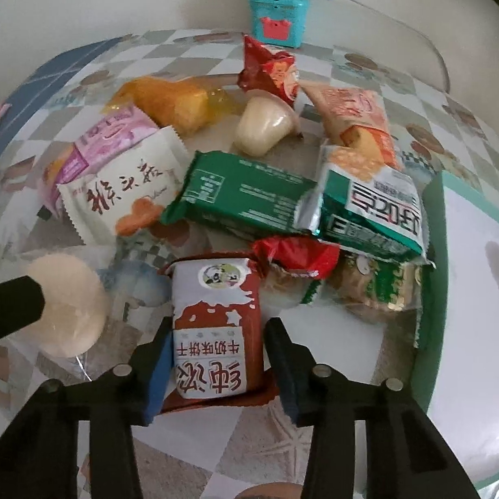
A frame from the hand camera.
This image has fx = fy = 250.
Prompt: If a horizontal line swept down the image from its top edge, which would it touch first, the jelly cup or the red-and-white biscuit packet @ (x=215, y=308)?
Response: the jelly cup

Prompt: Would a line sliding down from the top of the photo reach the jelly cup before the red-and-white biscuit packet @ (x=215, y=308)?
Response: yes

